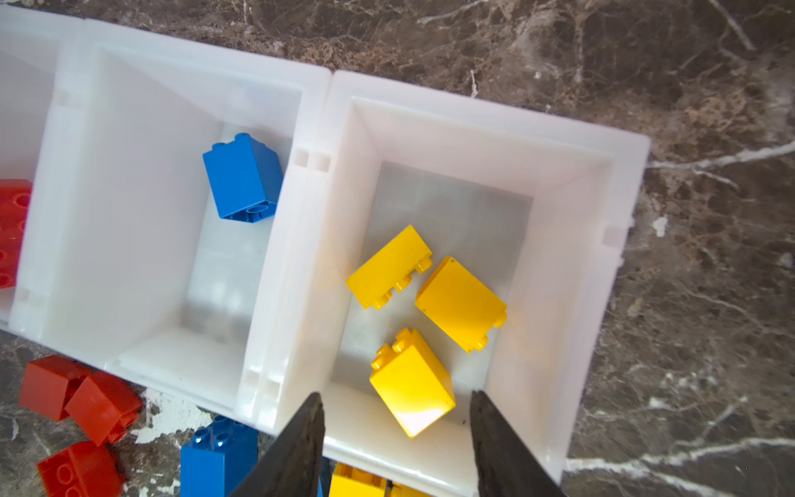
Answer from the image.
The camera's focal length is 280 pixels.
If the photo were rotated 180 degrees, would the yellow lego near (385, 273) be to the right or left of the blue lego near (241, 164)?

left

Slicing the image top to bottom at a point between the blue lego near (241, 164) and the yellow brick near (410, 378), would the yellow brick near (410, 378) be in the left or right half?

right

